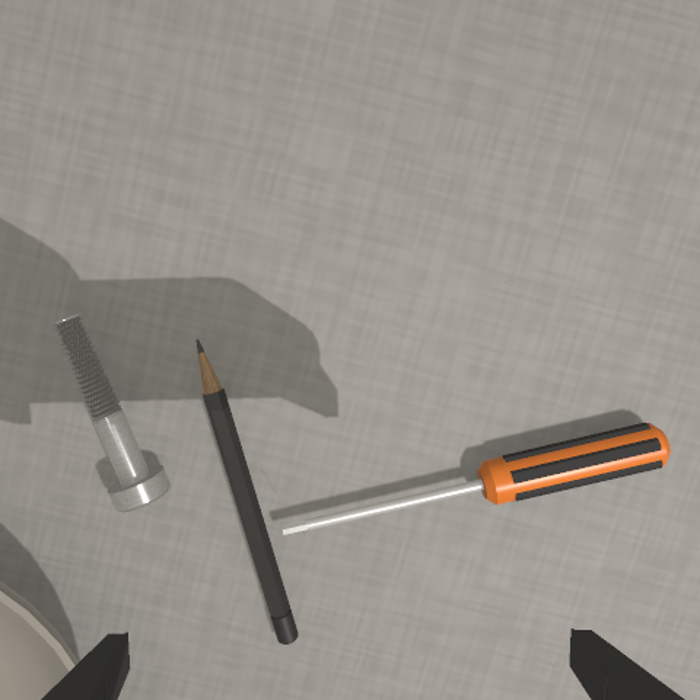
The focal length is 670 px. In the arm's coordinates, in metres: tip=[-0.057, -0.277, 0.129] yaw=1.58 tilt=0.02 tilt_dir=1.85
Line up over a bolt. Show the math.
Bolt: at (111, 425)
Where the gripper would land: (324, 486)
Gap right in the picture ~ -0.081 m
Gap up in the picture ~ 0.031 m
Picture right, in the arm's axes = (cos(yaw), sin(yaw)) = (cos(1.58), sin(1.58)) = (-0.009, 1.000)
Picture up, in the arm's axes = (-sin(yaw), cos(yaw)) = (-1.000, -0.009)
Move = gap right * picture right + gap up * picture up = -0.081 * (-0.009, 1.000) + 0.031 * (-1.000, -0.009) = (-0.030, -0.081) m
New position = tip + move = (-0.057, -0.277) + (-0.030, -0.081) = (-0.087, -0.358) m
Length of the move = sqrt((-0.030)**2 + (-0.081)**2) = 0.086 m
Lined up already (within 0.02 m)? 0.086 >= 0.02, so no
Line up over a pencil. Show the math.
Pencil: at (247, 502)
Where the gripper would land: (324, 486)
Gap right in the picture ~ -0.031 m
Gap up in the picture ~ -0.003 m
Picture right, in the arm's axes = (cos(yaw), sin(yaw)) = (cos(1.58), sin(1.58)) = (-0.009, 1.000)
Picture up, in the arm's axes = (-sin(yaw), cos(yaw)) = (-1.000, -0.009)
Move = gap right * picture right + gap up * picture up = -0.031 * (-0.009, 1.000) + (-0.003) * (-1.000, -0.009) = (0.003, -0.031) m
New position = tip + move = (-0.057, -0.277) + (0.003, -0.031) = (-0.054, -0.308) m
Length of the move = sqrt(0.003**2 + (-0.031)**2) = 0.031 m
Lined up already (within 0.02 m)? 0.031 >= 0.02, so no
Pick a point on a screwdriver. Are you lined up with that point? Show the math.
Screwdriver: at (534, 473)
Where the gripper would land: (324, 486)
Gap right in the picture ~ 0.078 m
Gap up in the picture ~ 0.011 m
Picture right, in the arm's axes = (cos(yaw), sin(yaw)) = (cos(1.58), sin(1.58)) = (-0.009, 1.000)
Picture up, in the arm's axes = (-sin(yaw), cos(yaw)) = (-1.000, -0.009)
Move = gap right * picture right + gap up * picture up = 0.078 * (-0.009, 1.000) + 0.011 * (-1.000, -0.009) = (-0.012, 0.078) m
New position = tip + move = (-0.057, -0.277) + (-0.012, 0.078) = (-0.069, -0.199) m
Length of the move = sqrt((-0.012)**2 + 0.078**2) = 0.079 m
Lined up (within 0.02 m)? 0.079 >= 0.02, so no
